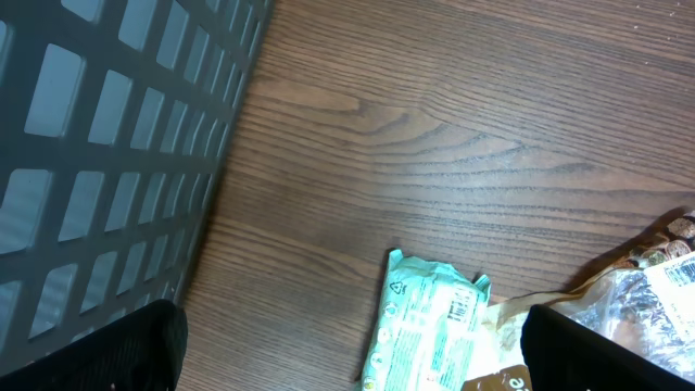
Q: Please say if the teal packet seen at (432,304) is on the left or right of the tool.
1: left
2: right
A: 2
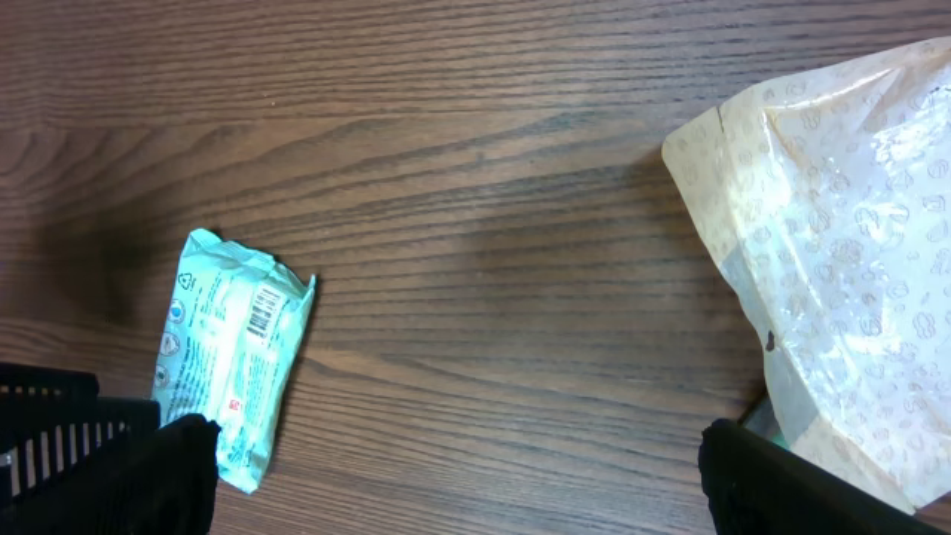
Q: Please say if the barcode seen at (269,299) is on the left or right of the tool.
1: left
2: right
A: 1
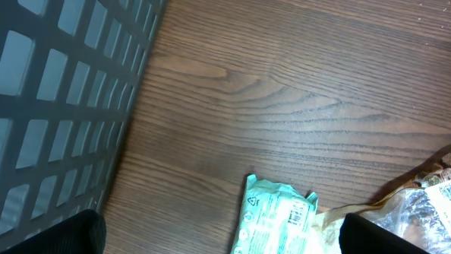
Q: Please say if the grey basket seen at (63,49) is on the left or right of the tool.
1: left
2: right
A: 1
